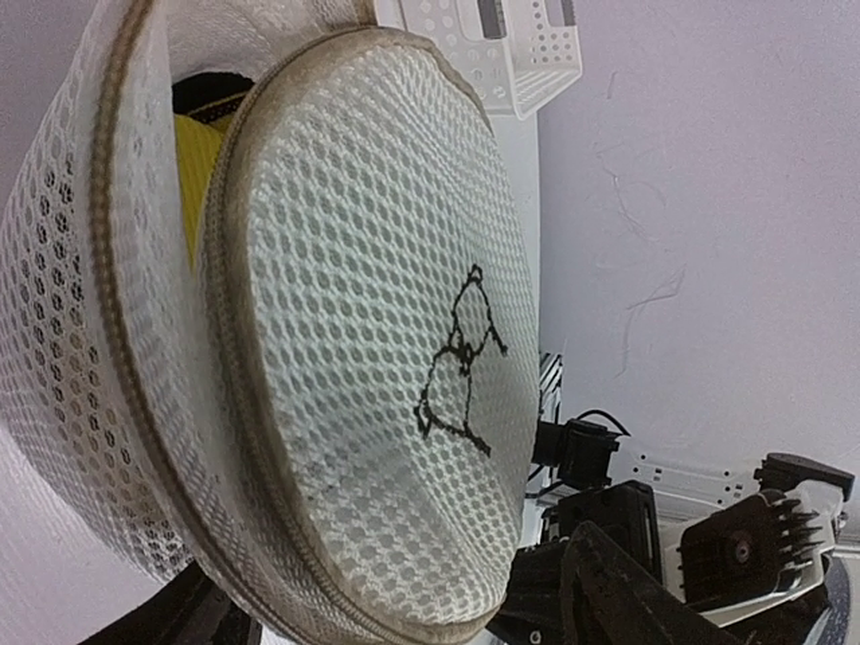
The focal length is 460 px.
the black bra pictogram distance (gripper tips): 0.05 m
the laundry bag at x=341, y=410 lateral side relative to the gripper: left
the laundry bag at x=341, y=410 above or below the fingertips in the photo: above
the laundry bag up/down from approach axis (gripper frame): up by 0.03 m
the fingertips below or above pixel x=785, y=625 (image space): above
